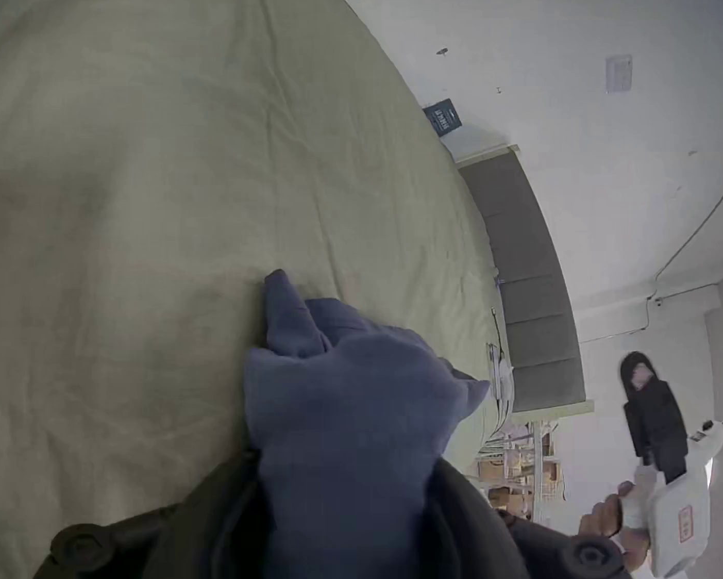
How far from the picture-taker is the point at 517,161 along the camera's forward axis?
118.1 centimetres

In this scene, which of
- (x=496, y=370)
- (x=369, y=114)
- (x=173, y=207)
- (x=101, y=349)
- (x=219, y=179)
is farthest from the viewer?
(x=496, y=370)

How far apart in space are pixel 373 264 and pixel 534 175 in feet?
5.66

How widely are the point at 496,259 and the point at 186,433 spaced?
3.910 ft

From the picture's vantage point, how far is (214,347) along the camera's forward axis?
8.9cm

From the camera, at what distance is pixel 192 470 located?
0.07 meters

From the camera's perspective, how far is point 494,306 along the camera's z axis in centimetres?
92.5

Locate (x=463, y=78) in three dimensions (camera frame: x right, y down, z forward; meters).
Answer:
(0.410, -0.837, 0.929)

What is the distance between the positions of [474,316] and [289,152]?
0.53 meters

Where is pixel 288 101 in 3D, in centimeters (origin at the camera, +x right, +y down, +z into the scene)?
(-4.5, -12.3, 16.2)

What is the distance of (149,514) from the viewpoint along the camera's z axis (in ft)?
0.17

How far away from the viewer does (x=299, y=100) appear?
6.86 inches

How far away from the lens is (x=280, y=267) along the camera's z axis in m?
0.13

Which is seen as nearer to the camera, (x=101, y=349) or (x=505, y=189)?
(x=101, y=349)

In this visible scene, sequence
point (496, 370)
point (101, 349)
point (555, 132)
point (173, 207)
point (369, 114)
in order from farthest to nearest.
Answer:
point (555, 132)
point (496, 370)
point (369, 114)
point (173, 207)
point (101, 349)

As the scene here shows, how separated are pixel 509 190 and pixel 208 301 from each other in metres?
1.35

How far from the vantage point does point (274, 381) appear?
89mm

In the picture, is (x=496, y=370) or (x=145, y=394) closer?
(x=145, y=394)

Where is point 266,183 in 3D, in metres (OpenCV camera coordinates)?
(-0.044, -0.052, 0.130)

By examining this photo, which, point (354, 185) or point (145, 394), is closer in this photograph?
point (145, 394)

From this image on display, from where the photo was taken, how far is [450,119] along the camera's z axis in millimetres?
1128

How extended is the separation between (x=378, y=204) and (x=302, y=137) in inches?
3.84

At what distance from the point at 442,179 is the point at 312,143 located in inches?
21.95
